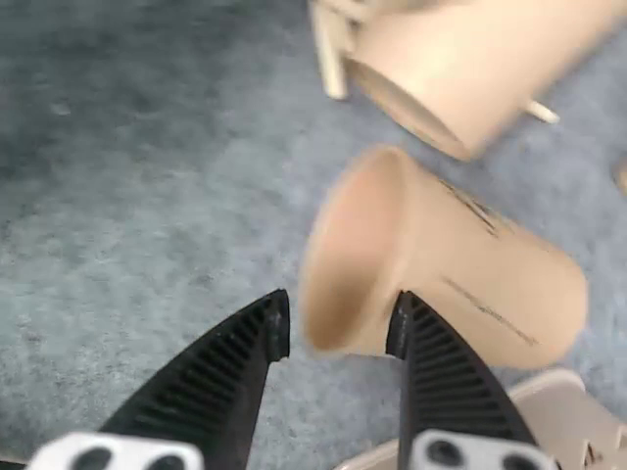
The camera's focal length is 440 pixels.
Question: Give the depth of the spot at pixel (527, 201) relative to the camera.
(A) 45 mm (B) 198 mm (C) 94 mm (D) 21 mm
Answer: B

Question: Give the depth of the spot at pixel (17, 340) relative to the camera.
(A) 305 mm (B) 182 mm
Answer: B

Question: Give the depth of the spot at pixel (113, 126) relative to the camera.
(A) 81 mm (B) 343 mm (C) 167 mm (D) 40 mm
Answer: C

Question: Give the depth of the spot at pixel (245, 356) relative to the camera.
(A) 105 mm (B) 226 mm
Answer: A

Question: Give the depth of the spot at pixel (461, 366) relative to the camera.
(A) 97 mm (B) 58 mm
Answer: A

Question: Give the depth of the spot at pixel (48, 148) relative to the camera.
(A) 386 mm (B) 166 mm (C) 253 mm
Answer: B

